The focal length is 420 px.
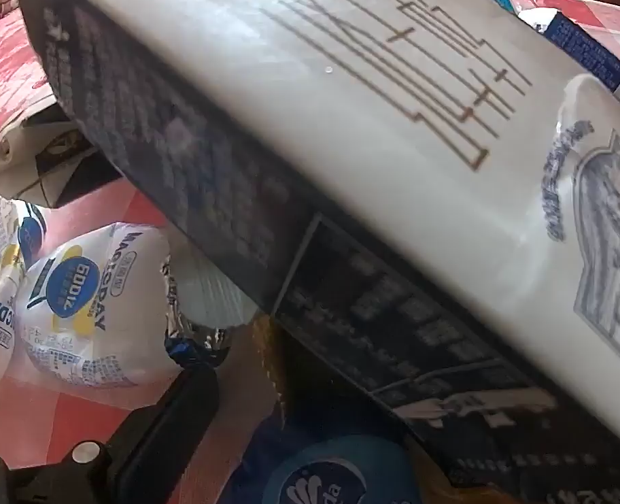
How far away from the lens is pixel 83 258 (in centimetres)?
13.1

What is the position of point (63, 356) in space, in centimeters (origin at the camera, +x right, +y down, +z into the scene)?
(-8.2, 3.3, 11.6)

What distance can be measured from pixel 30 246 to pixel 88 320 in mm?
72

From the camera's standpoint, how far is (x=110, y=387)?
0.376 ft

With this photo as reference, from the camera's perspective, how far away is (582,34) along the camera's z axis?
0.346 feet

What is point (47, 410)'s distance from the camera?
0.405ft

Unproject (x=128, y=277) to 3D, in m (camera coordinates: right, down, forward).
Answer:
(-0.053, 0.007, 0.113)

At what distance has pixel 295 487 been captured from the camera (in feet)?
0.279

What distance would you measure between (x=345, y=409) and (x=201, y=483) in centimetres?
5.1

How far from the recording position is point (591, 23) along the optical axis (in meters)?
0.231

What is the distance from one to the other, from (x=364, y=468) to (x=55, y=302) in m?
0.113

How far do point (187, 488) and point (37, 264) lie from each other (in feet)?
0.312

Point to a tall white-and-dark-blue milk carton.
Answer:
[366, 128]

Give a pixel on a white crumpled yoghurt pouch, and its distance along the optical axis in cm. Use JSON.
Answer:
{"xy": [81, 305], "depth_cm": 12.4}

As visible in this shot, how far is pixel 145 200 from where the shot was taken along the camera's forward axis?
177mm

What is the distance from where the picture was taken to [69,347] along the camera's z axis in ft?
0.382
